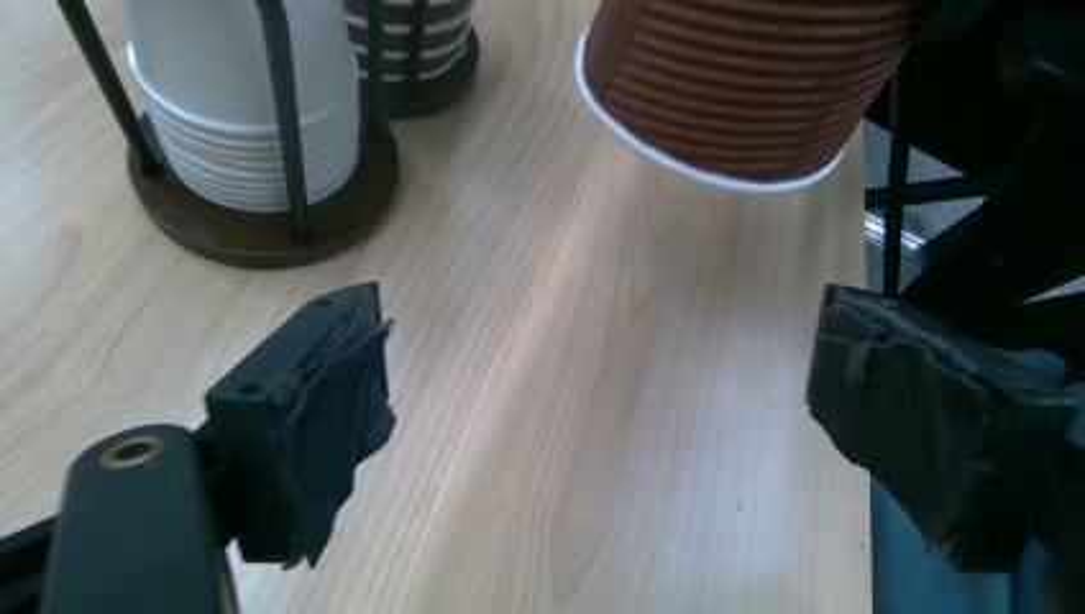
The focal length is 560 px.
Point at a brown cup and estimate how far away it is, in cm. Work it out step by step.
Pixel: (735, 83)
Edges: (587, 94), (876, 94)
Span in pixels = 876 − 587 = 289 px
True span ≈ 7.1 cm
Distance = focal length × true span ÷ span in pixels = 560 × 7.1 ÷ 289 = 13.8 cm
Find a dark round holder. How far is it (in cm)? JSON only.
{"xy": [236, 236], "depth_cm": 21.7}
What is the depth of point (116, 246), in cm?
21.4
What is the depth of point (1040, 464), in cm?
6.2
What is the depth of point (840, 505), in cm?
24.4
